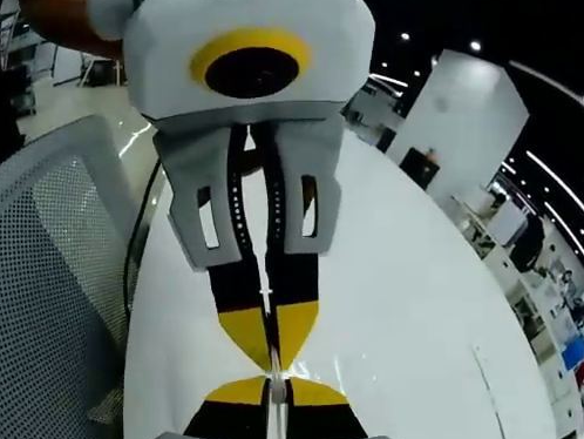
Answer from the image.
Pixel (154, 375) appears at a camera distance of 0.158 m.
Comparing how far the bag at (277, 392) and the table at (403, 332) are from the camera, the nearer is the bag.
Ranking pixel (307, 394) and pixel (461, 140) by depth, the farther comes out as pixel (461, 140).
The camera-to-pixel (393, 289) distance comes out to 0.407 m.
